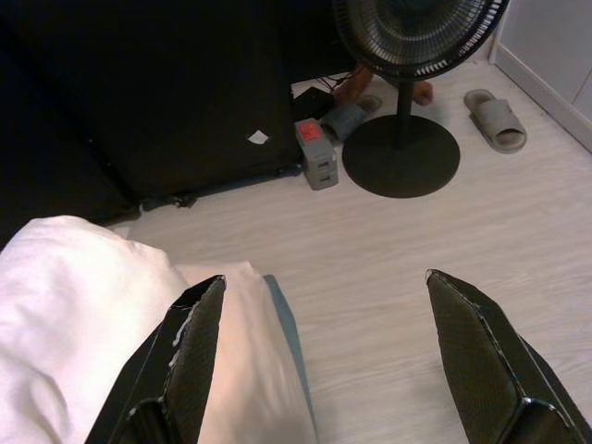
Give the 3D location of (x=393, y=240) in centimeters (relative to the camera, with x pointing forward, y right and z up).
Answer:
(92.9, 23.2, -4.2)

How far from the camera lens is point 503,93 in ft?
3.889

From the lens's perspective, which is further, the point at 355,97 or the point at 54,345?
the point at 355,97

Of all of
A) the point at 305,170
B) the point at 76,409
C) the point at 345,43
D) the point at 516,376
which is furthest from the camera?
the point at 305,170

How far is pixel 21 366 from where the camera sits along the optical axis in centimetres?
23.2

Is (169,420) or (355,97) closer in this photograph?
(169,420)

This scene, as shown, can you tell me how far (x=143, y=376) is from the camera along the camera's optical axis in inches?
2.82

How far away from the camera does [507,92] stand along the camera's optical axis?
118.8 centimetres

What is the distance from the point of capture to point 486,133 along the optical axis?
1.077 meters

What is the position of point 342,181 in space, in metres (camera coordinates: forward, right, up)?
(1.063, 0.123, 0.115)

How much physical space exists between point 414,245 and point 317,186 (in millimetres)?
306

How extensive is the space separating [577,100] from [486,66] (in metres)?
0.363

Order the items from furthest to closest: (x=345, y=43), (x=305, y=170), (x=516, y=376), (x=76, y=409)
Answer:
(x=305, y=170)
(x=345, y=43)
(x=76, y=409)
(x=516, y=376)

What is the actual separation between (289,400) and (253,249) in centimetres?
64.3

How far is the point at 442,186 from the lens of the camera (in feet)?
3.283

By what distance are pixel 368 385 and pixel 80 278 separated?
629 mm

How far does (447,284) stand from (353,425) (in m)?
0.716

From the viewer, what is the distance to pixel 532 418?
0.067 metres

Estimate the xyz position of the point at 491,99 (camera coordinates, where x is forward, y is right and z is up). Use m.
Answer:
(1.120, 0.574, 0.367)

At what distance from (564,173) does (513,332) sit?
111.6 centimetres

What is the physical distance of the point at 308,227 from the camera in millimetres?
985

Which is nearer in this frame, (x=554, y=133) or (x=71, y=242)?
(x=71, y=242)

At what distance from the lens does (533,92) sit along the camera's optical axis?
1.135m
